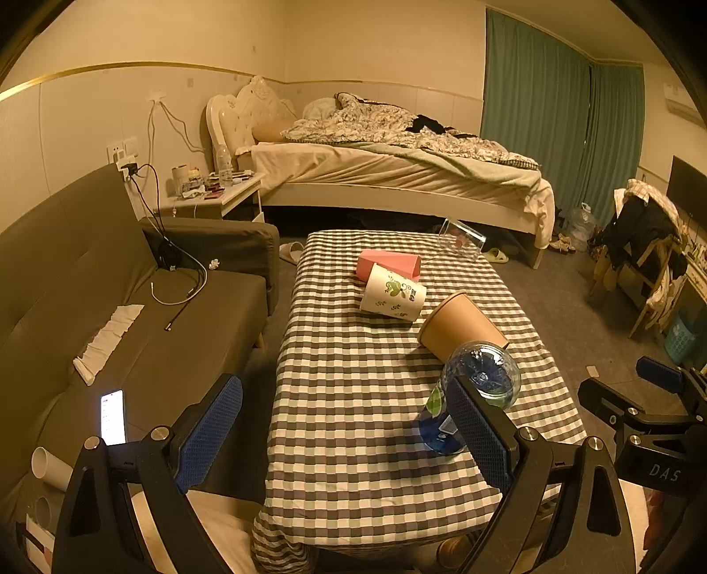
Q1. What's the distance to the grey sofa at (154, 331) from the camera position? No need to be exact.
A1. 61 cm

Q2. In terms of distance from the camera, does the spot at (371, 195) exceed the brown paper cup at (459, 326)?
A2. yep

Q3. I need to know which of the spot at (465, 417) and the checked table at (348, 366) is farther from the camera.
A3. the checked table at (348, 366)

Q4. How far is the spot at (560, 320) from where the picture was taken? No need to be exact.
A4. 115 cm

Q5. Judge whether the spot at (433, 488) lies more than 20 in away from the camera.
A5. nope

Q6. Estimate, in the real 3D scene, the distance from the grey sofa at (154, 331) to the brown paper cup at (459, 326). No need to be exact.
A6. 73 cm

